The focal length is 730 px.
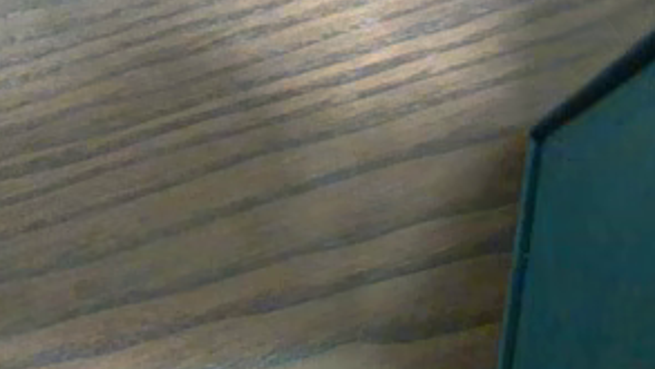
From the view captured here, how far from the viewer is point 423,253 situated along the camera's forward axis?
19.3 centimetres

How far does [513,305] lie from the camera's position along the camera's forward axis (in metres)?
0.182

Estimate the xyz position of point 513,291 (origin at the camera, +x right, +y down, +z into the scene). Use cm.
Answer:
(4.6, 2.7, 18.4)

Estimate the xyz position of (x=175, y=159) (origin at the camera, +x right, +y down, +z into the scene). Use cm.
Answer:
(-4.0, -0.6, 18.9)

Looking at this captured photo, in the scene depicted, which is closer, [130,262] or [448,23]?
[130,262]

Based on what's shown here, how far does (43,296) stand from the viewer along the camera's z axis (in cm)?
17.5

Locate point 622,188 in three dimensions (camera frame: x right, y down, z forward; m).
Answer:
(0.058, 0.001, 0.148)

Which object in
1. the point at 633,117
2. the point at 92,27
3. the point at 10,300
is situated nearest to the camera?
the point at 633,117

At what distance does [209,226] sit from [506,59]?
0.097 metres

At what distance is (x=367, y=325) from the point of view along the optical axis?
18.6 cm

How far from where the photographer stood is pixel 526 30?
0.707 feet

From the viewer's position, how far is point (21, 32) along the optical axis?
7.53 inches

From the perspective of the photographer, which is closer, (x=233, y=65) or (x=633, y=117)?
(x=633, y=117)

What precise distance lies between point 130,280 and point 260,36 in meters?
0.075

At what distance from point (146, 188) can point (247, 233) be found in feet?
0.093

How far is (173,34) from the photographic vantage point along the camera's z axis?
0.649 feet

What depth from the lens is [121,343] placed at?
0.573ft

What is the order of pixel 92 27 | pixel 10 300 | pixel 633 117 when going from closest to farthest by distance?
pixel 633 117
pixel 10 300
pixel 92 27

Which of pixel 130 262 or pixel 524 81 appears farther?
pixel 524 81

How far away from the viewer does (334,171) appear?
195 mm

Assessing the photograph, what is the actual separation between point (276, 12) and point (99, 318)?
3.75 inches

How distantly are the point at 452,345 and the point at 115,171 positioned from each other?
9.8cm

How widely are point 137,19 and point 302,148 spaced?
0.057m
